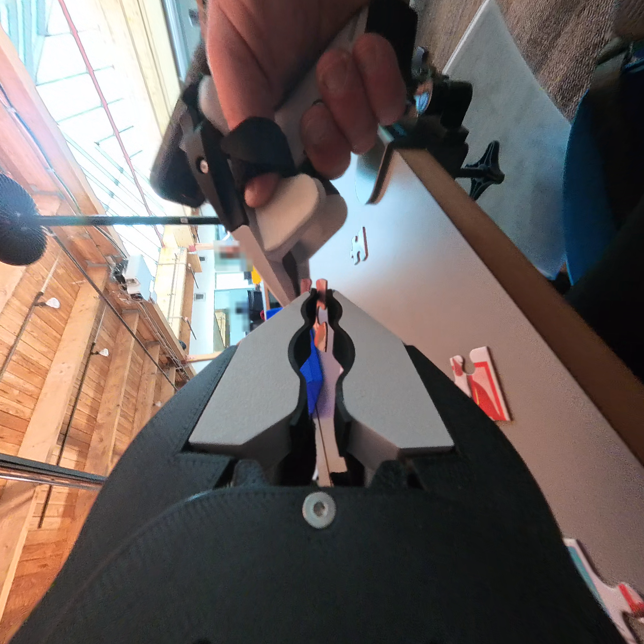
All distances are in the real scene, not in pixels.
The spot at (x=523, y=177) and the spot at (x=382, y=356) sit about 29.4 inches from each other.
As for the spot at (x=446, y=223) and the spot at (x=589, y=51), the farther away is the spot at (x=589, y=51).
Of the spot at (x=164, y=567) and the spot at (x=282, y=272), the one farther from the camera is the spot at (x=282, y=272).
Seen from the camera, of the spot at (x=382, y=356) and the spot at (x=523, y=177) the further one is the spot at (x=523, y=177).
